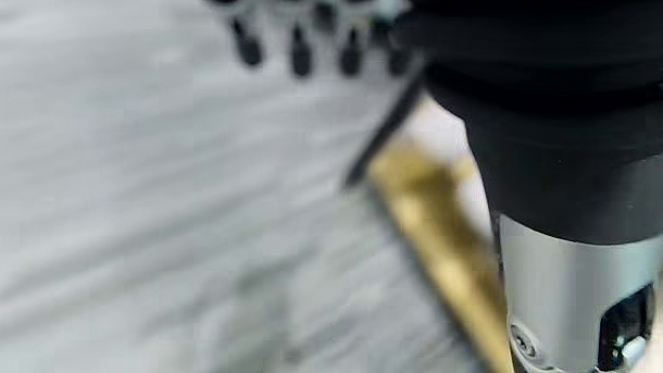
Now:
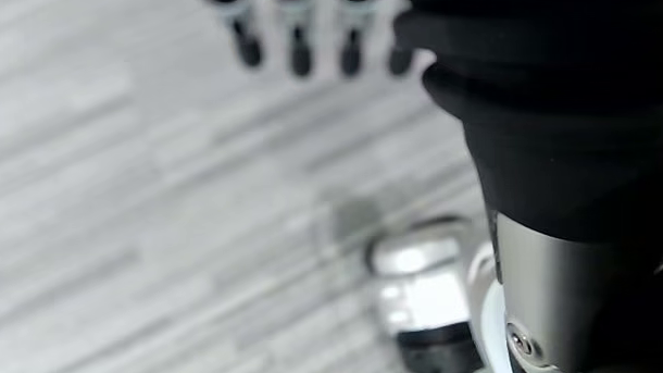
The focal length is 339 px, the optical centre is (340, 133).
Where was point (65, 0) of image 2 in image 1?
out of view
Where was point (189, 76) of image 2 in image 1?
out of view
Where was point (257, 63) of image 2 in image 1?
on the gripper
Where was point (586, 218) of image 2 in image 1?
on the gripper
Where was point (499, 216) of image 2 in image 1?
on the gripper
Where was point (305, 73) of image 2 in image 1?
on the gripper
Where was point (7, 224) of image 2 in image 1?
out of view
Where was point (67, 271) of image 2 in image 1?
out of view
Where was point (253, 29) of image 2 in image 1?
on the gripper
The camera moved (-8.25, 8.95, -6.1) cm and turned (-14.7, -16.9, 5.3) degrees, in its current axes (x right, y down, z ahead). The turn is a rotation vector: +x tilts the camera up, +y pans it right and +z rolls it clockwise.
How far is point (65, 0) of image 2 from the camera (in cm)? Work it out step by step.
Same point in image 1: out of view, so can't triangulate
Depth by eye ≈ 62.1 cm
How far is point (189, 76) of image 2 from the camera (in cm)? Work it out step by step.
Same point in image 1: out of view, so can't triangulate
Depth by eye ≈ 59.0 cm
